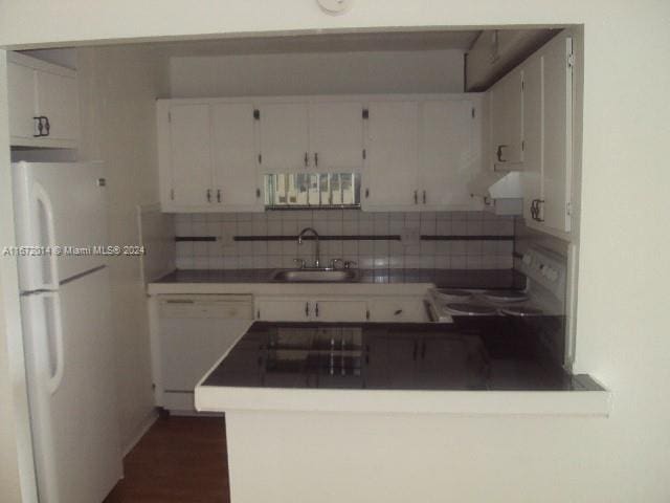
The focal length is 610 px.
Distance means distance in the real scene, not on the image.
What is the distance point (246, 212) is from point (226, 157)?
1.43 feet

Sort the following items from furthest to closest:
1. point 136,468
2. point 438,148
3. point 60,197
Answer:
point 438,148 → point 136,468 → point 60,197

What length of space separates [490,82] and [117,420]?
3055 millimetres

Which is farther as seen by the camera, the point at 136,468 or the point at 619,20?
the point at 136,468

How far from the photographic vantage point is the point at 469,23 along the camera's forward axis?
6.72ft

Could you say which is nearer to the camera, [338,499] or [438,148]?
[338,499]

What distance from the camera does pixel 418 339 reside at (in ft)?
8.79

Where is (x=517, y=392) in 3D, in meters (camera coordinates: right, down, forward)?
(0.62, 0.48, 2.04)

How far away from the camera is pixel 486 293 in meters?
3.69

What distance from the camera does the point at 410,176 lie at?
4.28 m

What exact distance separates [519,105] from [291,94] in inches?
80.3

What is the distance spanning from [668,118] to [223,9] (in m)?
1.55

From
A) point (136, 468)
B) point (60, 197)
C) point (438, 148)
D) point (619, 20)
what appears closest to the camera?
point (619, 20)

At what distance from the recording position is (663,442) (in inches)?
84.7

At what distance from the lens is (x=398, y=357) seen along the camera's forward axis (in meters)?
2.42

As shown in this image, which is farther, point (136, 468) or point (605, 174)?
point (136, 468)

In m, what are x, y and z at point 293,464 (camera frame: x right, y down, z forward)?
(-0.15, 0.79, 2.24)

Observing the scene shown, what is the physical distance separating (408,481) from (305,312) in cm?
201

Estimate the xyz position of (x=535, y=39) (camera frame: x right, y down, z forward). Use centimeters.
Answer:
(86, -91, 259)

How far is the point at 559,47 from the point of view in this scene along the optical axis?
7.25ft

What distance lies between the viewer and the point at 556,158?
2.28 metres

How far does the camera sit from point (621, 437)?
2.16m

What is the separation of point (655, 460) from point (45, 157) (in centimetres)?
309
